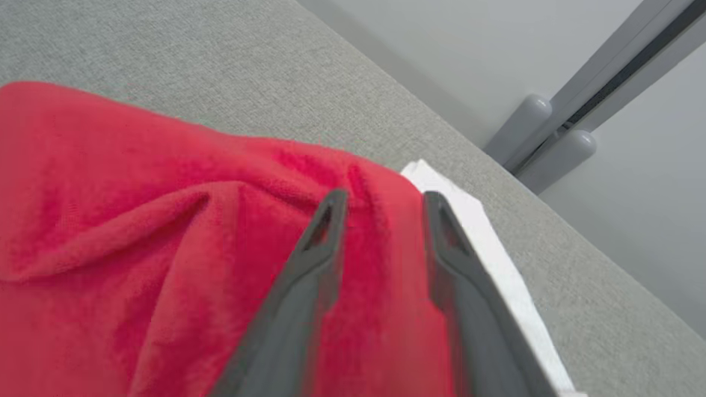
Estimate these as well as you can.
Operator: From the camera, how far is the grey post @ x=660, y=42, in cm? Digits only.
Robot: 32.9
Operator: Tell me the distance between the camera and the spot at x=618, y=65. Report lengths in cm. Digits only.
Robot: 36.7
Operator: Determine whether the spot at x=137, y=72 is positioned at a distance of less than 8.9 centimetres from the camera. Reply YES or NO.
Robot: NO.
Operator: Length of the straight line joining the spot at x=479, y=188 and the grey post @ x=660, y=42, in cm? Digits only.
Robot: 28.9
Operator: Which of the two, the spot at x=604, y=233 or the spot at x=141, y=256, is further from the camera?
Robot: spot at x=604, y=233
